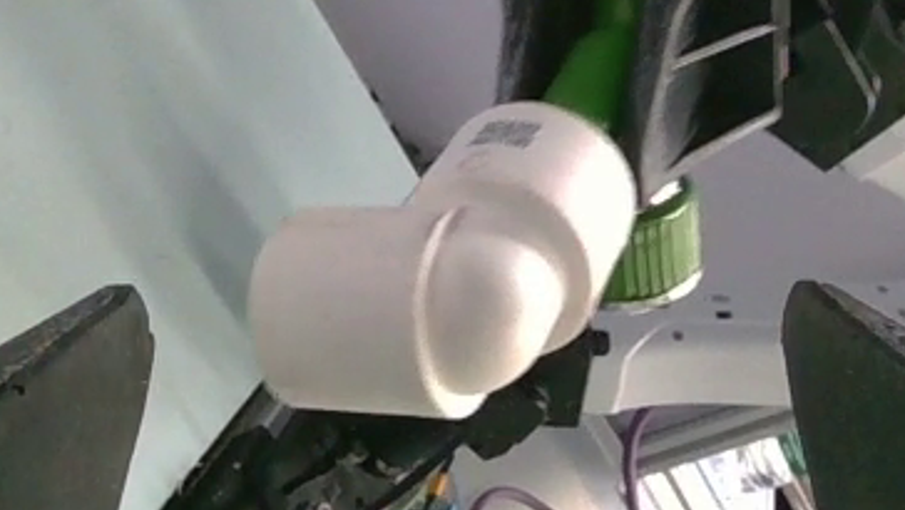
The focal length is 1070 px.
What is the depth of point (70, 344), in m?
0.120
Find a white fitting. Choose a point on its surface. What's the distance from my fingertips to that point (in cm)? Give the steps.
Where the fingertips would meet: at (464, 307), depth ≈ 14.9 cm
White fitting: at (411, 299), depth ≈ 15.5 cm
Ahead = object depth − fingertip depth = 15.5 − 14.9 = 0.6 cm
Right of the fingertips ≈ -0.8 cm
Down from the fingertips ≈ 0.0 cm
Total distance = √(ahead² + right² + down²) = √(0.6² + (-0.8)² + 0.0²) = 1.0 cm
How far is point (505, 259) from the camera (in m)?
0.161
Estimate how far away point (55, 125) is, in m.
0.488
